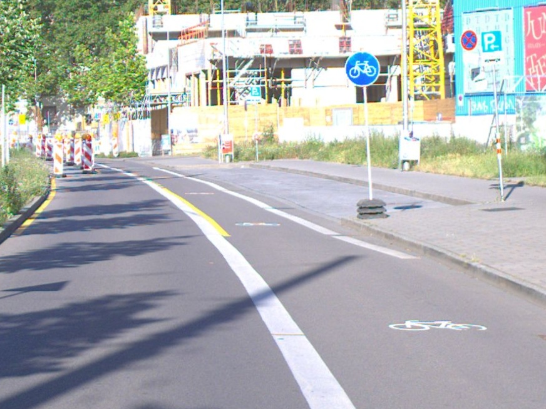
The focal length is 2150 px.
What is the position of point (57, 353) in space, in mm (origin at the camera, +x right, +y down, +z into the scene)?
(-1487, 1022, 14838)

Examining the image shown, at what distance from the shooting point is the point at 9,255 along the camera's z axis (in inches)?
1026

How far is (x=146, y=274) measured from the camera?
22844 millimetres

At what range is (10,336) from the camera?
1583 cm

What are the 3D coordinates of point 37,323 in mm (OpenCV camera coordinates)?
(-1873, 938, 17030)

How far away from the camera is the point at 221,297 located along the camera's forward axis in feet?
65.5

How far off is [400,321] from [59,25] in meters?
55.2

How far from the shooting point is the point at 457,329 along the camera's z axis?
56.1 feet

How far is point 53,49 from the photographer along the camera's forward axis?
236 ft

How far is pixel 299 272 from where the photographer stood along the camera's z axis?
77.7 feet

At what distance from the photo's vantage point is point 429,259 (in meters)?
26.2

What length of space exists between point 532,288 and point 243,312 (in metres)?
3.77

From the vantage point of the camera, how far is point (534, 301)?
19852 millimetres

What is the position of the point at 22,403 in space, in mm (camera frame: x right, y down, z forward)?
(-1416, 1121, 12123)
